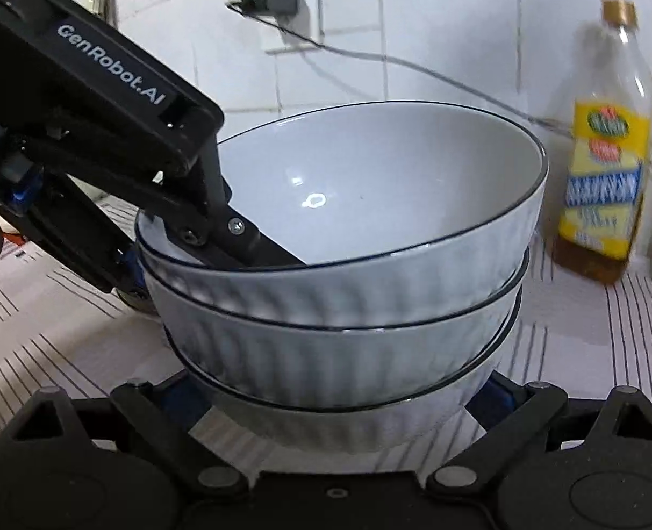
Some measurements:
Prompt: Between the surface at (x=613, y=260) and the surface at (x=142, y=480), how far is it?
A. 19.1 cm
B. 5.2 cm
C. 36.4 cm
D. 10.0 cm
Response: C. 36.4 cm

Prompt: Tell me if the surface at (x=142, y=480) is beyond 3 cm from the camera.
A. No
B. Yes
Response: B. Yes

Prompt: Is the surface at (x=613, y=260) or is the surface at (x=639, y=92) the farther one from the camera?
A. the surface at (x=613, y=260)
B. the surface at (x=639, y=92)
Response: A. the surface at (x=613, y=260)

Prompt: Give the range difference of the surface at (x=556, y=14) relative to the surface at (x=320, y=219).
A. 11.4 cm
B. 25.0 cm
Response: A. 11.4 cm

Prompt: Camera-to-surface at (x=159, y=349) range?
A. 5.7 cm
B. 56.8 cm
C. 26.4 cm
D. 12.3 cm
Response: C. 26.4 cm

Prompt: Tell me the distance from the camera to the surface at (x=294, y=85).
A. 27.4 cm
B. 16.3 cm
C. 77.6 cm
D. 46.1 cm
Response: D. 46.1 cm

